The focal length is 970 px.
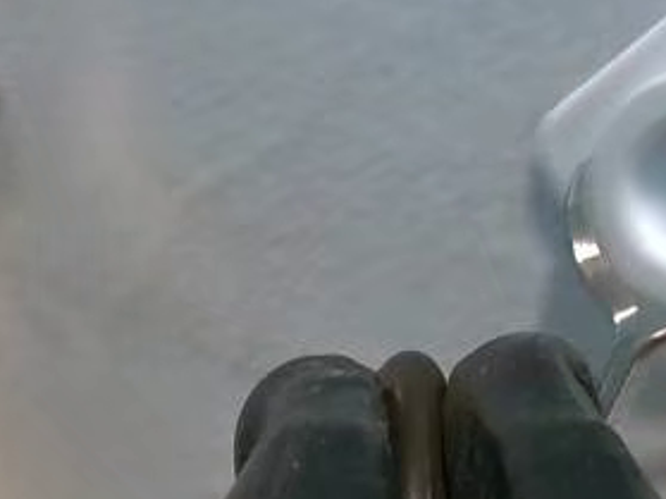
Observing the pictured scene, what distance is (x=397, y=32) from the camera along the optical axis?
0.151 m

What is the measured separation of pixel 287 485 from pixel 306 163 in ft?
0.368

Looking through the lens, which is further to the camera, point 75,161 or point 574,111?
point 75,161

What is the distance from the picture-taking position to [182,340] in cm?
22.0

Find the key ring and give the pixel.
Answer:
(411,485)

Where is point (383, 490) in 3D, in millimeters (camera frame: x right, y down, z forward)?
(4, 18, 69)

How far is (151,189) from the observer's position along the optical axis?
0.214 meters

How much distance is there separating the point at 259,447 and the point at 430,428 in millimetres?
24

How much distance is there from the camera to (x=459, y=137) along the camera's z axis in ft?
0.485

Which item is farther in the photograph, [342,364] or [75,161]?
[75,161]

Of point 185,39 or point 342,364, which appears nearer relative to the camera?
point 342,364

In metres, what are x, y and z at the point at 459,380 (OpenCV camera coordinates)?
(0.013, 0.014, 0.098)

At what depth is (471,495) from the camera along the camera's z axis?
76 mm

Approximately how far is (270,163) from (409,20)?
0.147 ft

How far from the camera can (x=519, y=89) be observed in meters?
0.137

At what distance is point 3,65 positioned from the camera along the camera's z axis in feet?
0.823

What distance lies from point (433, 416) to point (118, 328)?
156 mm

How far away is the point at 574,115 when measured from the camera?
125mm
